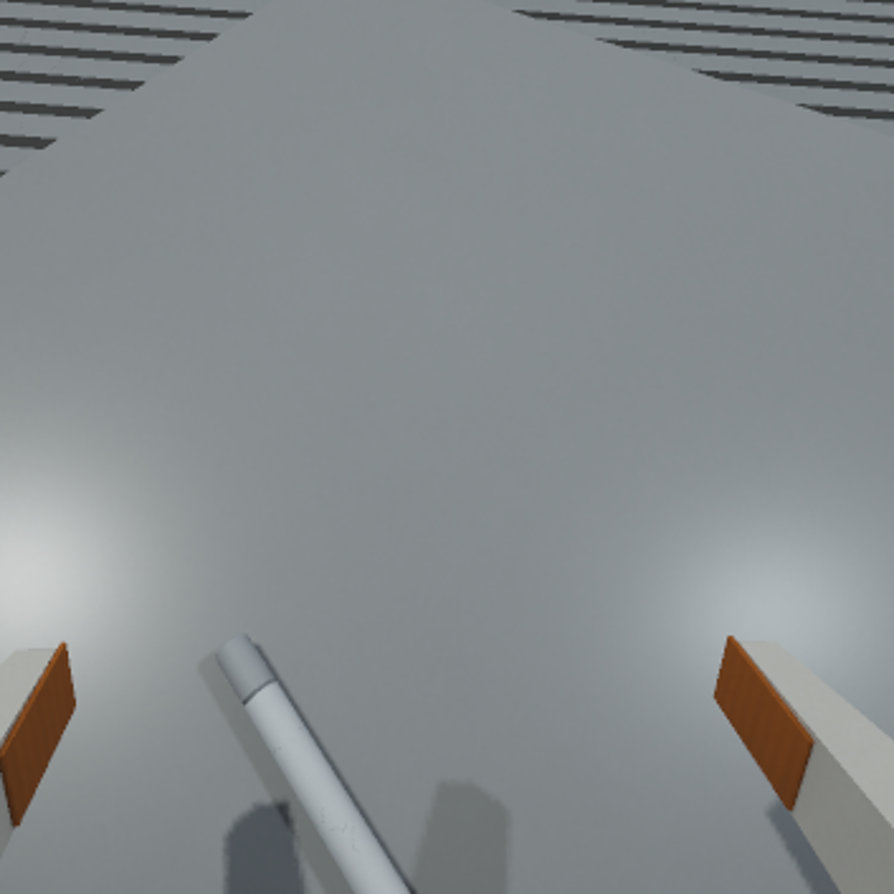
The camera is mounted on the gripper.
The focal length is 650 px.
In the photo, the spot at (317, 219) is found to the left of the gripper.
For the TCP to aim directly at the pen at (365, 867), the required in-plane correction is 0.006 meters left and 0.053 meters down.
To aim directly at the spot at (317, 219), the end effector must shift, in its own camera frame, up.
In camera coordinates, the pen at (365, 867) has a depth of 0.131 meters.
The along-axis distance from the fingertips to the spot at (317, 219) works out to 0.170 meters.
